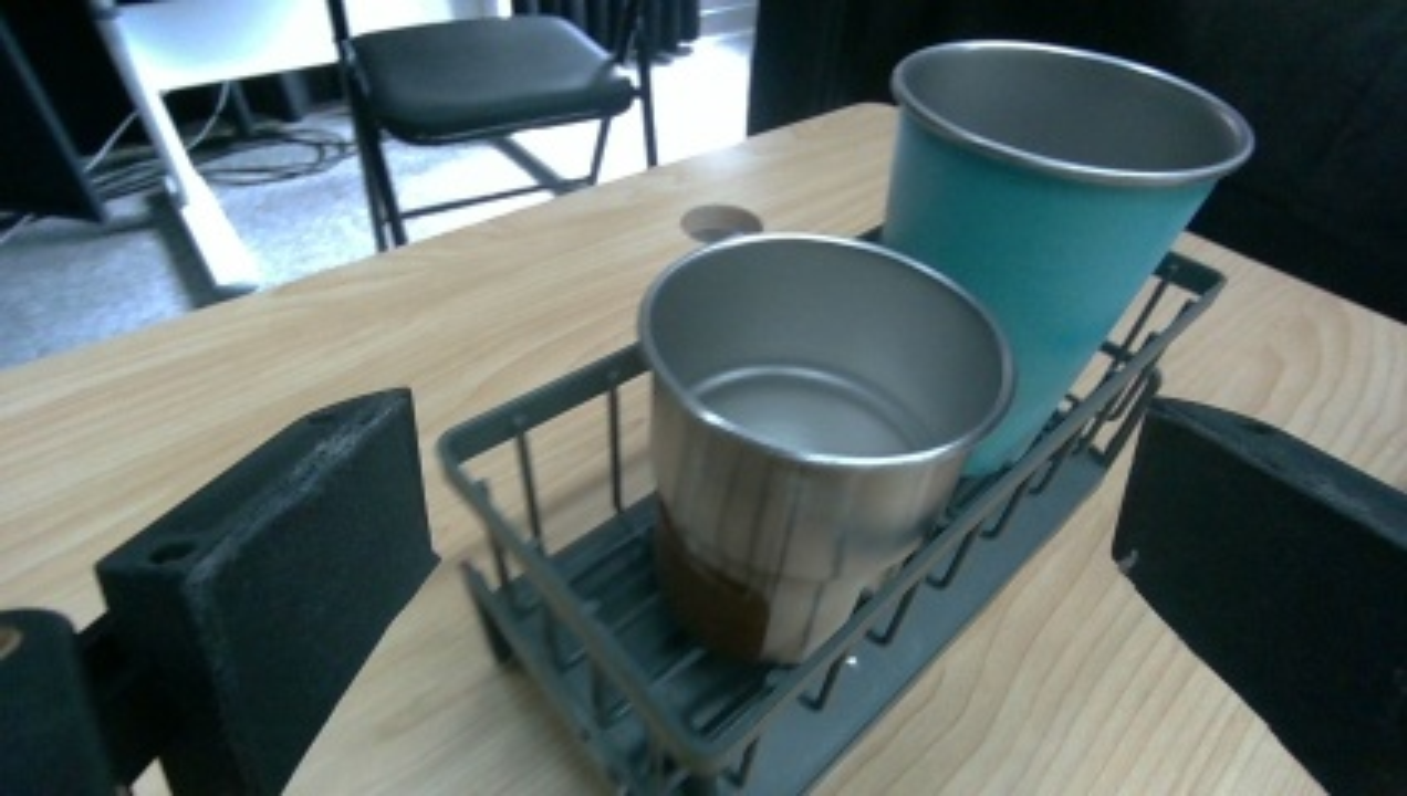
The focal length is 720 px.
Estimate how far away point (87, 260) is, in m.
1.38
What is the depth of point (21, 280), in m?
1.33
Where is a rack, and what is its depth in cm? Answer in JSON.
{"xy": [618, 655], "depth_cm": 12.5}
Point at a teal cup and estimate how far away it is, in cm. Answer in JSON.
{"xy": [1056, 223], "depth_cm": 16.2}
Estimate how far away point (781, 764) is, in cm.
19.5
